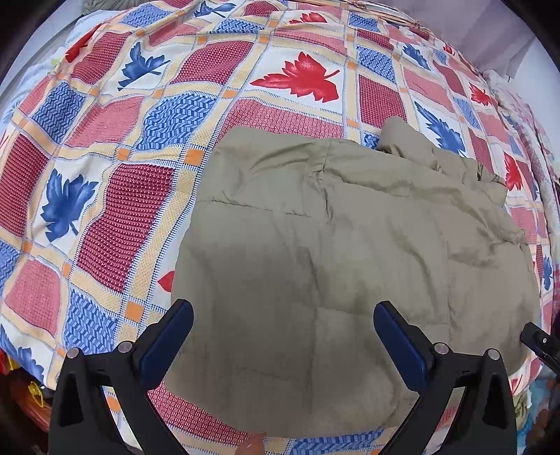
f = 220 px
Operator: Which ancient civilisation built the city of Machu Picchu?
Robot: Machu Picchu was built by the Inca civilisation.
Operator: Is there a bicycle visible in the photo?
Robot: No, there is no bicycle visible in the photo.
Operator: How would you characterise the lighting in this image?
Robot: The scene is brightly lit, and the main items are clearly visible.
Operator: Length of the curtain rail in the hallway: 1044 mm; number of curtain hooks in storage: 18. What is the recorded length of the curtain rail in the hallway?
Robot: The recorded length of the curtain rail in the hallway is 1044 mm.
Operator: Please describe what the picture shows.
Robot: The picture shows an olive-grey garment laid out on a patchwork-patterned cover with red and blue leaf designs, with dark gripper fingers visible in the foreground.
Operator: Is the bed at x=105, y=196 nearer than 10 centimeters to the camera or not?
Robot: no
